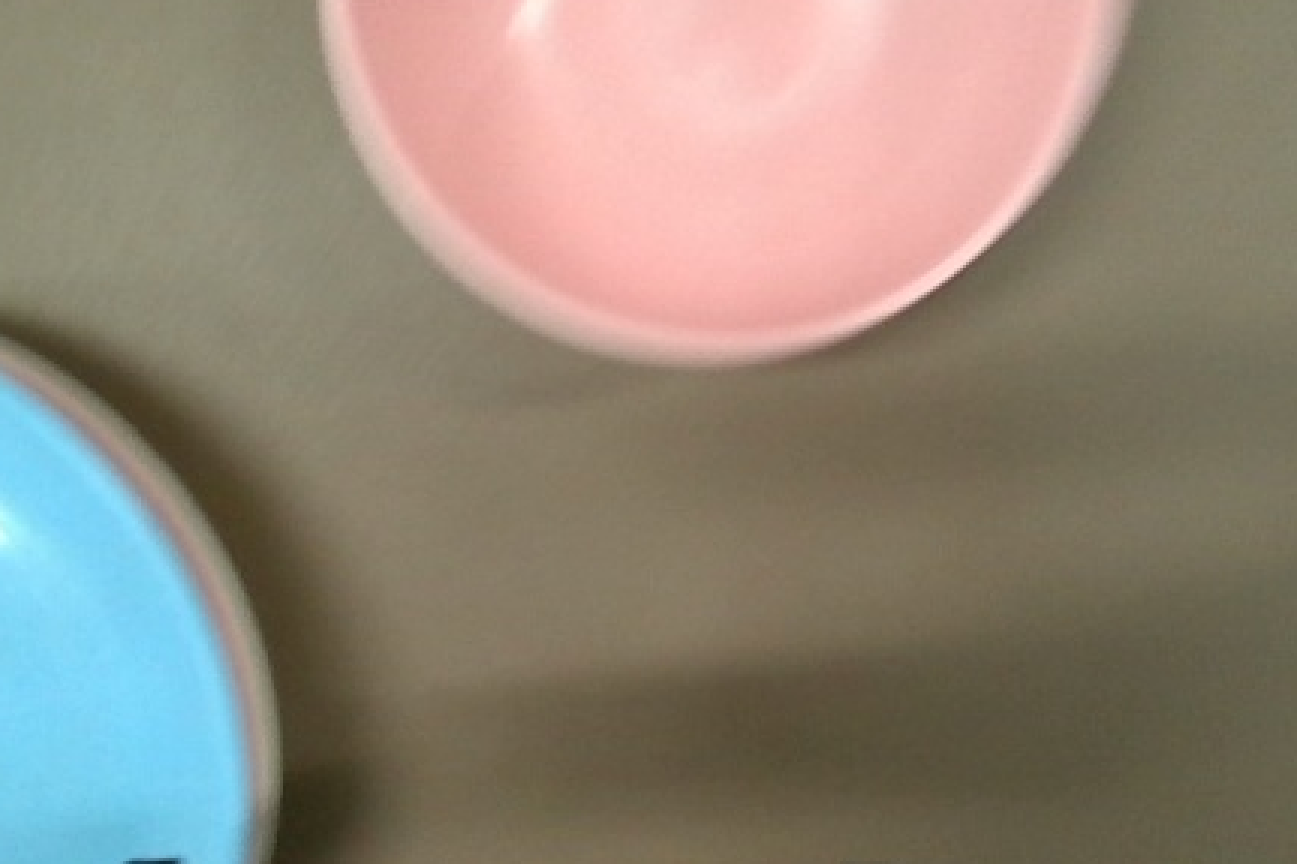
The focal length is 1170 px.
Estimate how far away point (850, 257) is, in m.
0.217
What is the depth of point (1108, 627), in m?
0.264
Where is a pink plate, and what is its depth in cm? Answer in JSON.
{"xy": [717, 43], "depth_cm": 24.2}
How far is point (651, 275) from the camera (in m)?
0.228
